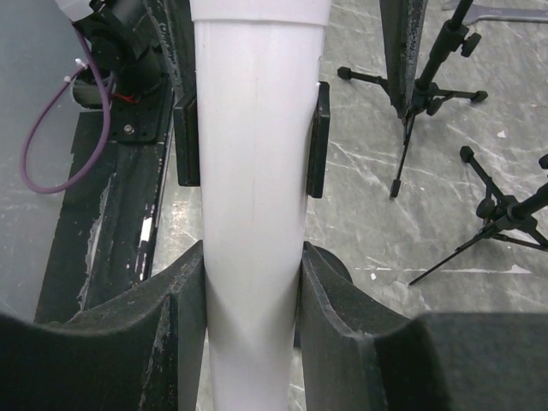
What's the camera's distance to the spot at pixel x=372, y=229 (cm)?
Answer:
44 cm
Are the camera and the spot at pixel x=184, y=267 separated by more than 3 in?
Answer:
yes
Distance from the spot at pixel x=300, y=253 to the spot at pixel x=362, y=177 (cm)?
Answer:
37 cm
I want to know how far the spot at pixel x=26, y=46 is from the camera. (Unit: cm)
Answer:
56 cm
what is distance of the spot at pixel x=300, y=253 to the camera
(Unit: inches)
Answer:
5 in
